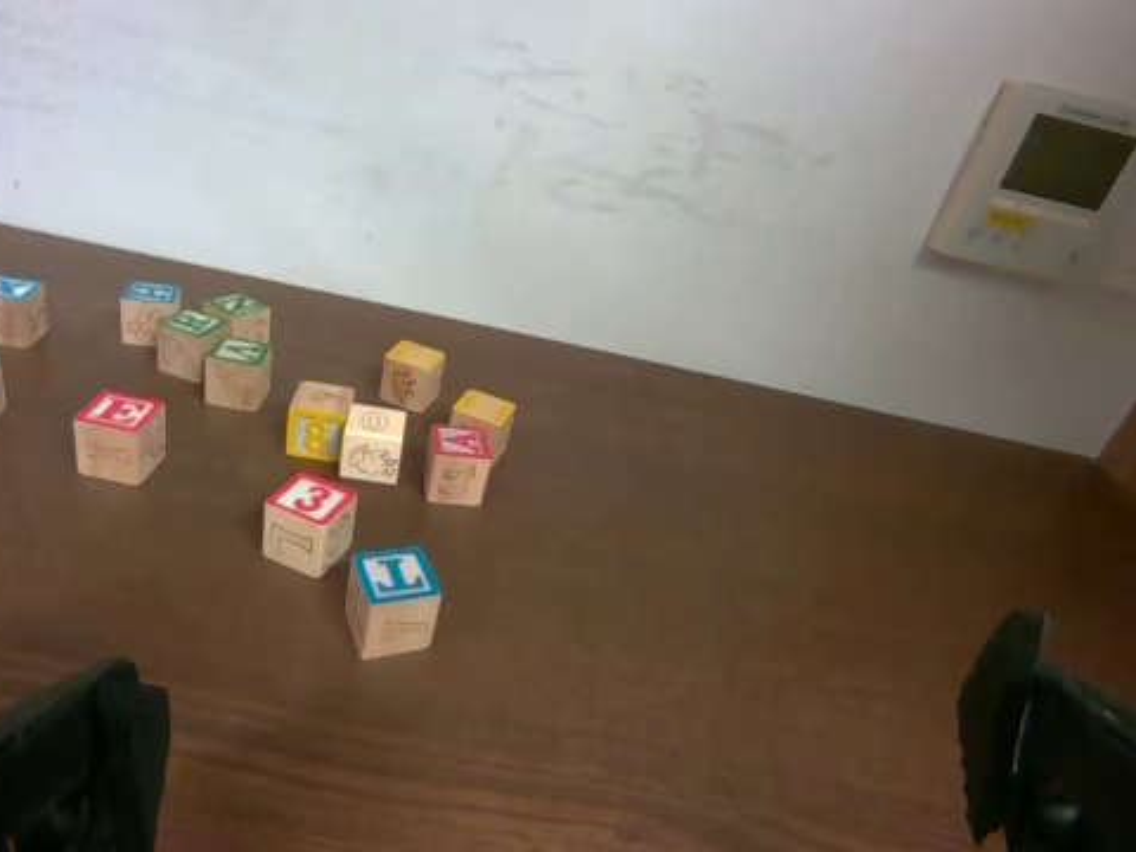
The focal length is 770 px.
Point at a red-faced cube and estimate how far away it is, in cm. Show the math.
Location: (119, 424)
Edge pixels: (119, 394), (119, 481)
Span in the image = 481 - 394 = 87 px
Actual span ≈ 4.2 cm
Depth = focal length · actual span / span in the image = 770 · 4.2 / 87 = 37.2 cm
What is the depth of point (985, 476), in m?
0.596
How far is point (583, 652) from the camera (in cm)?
34.0
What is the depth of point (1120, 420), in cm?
66.7
